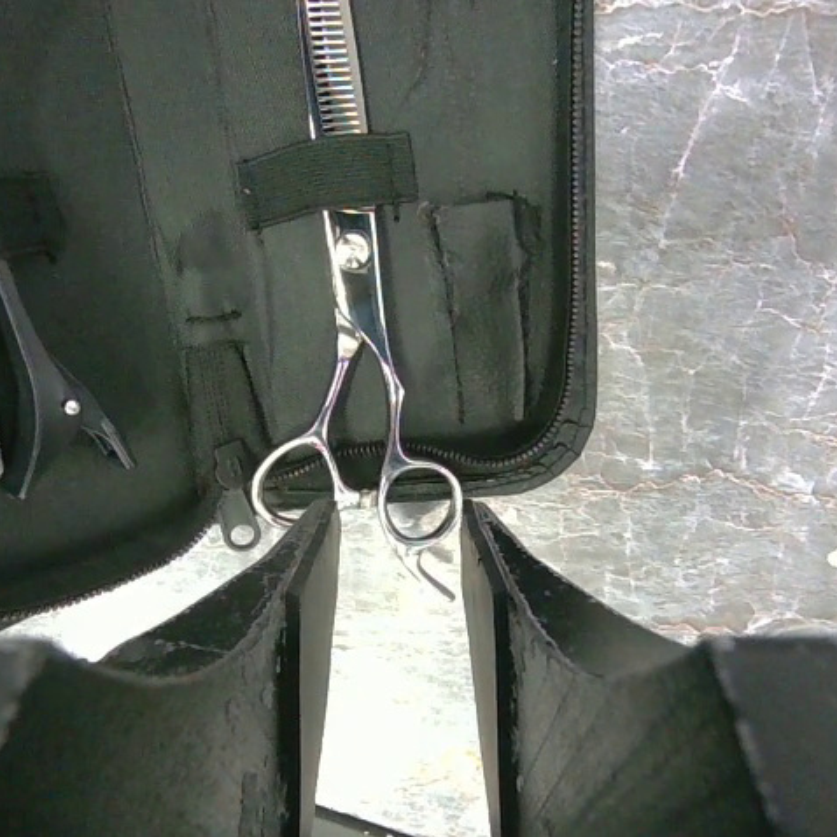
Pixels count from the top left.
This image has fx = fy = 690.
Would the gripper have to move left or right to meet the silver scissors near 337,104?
Left
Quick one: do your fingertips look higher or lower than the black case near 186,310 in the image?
Lower
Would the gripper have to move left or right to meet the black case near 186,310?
Left
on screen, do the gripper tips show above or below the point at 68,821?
Above
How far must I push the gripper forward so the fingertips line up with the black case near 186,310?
2.3 inches
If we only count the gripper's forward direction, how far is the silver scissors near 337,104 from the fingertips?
3.3 inches
